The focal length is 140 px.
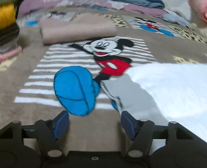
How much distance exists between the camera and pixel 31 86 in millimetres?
225

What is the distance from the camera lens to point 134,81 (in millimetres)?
242

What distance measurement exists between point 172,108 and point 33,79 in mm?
251

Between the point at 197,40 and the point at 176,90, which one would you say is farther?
the point at 197,40

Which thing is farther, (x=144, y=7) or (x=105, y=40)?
(x=144, y=7)

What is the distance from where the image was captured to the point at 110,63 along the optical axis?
30.6 cm

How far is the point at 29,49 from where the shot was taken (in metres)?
0.348

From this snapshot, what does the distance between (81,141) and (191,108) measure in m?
0.171

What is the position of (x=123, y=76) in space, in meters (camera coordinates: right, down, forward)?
(0.038, -0.016, 0.263)

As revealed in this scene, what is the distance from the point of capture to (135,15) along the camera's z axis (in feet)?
3.031

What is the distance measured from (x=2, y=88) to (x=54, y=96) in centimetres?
11.2

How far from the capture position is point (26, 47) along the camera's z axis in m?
0.354

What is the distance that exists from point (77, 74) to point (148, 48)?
26.9 centimetres

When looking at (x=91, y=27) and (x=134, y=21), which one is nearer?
(x=91, y=27)

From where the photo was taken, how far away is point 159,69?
0.925 ft

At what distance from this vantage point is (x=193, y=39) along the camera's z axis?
0.639 m

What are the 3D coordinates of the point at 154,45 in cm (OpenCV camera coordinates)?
(18.0, -13.3, 44.1)
